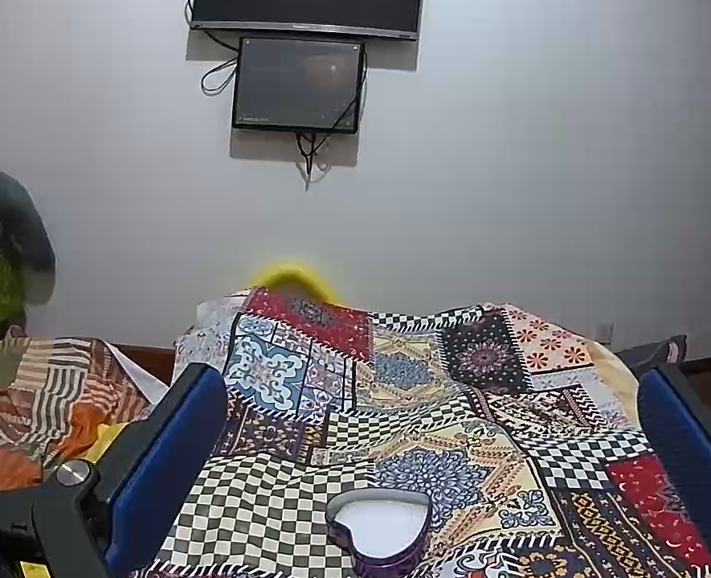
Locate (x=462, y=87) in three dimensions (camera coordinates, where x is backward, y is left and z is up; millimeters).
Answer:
(-1485, -338, 655)

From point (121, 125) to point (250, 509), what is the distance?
55.69 inches

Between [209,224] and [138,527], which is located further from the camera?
[209,224]

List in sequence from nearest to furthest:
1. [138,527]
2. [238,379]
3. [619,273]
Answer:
[138,527], [238,379], [619,273]

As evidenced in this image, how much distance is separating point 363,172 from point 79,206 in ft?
3.29

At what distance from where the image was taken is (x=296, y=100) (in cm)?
140.7

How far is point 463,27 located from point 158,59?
1.02 m

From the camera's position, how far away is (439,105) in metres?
1.50

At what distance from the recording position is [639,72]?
4.887 feet

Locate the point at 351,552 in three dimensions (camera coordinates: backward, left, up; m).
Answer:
(-0.394, 0.011, -0.234)

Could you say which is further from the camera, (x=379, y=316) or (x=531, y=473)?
(x=379, y=316)

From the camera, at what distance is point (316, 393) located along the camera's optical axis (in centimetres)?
73.8

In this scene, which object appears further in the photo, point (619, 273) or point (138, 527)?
point (619, 273)

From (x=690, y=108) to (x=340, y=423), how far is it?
5.985ft

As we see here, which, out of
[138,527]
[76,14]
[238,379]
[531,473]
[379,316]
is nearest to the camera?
[138,527]

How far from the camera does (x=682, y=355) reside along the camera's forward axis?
5.025 feet

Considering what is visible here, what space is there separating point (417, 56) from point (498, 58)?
279 millimetres

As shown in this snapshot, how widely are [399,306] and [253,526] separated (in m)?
1.29

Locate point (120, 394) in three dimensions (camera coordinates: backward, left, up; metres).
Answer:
(-0.984, 0.521, -0.240)

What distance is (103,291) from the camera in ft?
5.26

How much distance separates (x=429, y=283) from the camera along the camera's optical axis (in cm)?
167.3

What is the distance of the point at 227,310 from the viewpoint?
0.85 meters

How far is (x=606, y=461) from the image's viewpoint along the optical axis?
0.50 metres
